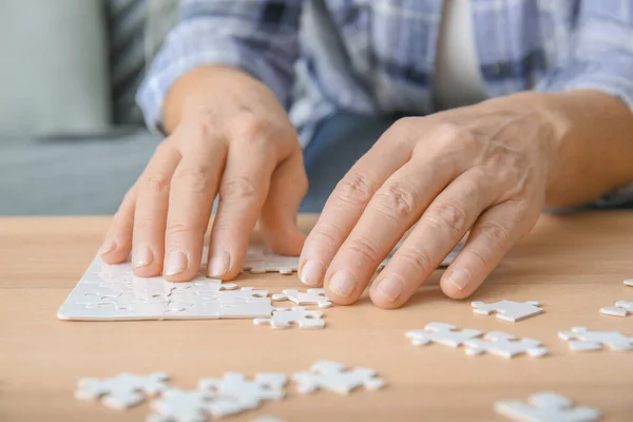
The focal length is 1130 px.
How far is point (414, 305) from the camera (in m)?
0.539
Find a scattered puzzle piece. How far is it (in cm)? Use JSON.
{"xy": [336, 379], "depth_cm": 45.4}
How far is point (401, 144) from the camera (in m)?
0.600
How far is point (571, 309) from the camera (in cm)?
53.1
